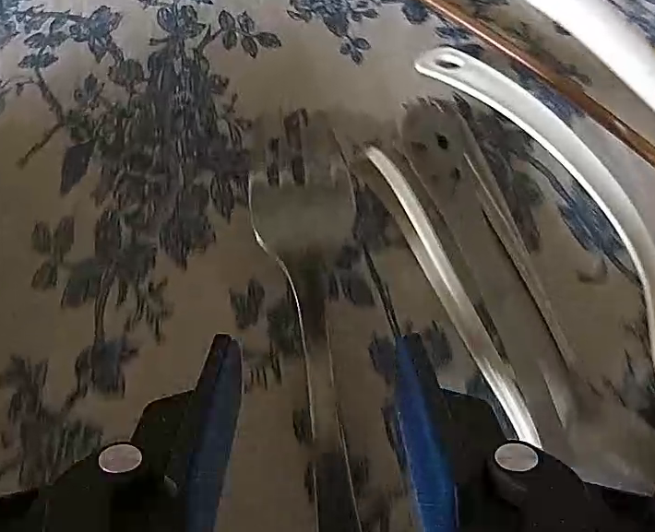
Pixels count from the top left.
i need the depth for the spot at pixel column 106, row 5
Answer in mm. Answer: It's about 188 millimeters away.
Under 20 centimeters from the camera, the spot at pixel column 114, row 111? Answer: yes
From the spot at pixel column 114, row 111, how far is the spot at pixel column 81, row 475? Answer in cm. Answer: Roughly 13.0 centimeters in a straight line.
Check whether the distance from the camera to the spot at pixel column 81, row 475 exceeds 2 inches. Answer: yes
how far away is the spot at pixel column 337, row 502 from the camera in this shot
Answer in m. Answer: Maybe 0.132 meters.
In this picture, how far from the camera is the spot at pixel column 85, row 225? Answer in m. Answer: Somewhere near 0.155 meters.
